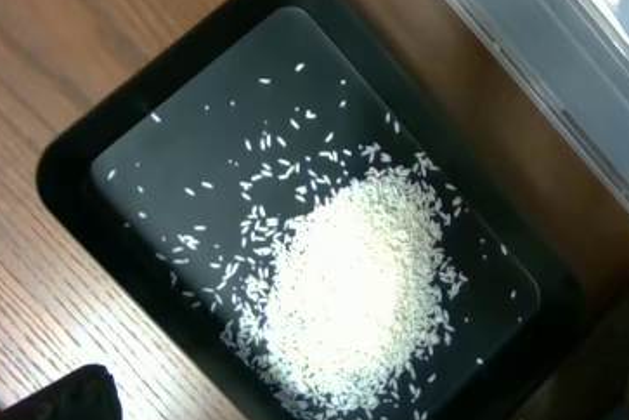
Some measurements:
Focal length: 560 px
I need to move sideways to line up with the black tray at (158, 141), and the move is 4.8 inches to the left.
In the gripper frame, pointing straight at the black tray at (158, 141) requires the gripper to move down.
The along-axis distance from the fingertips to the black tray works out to 9.3 inches.
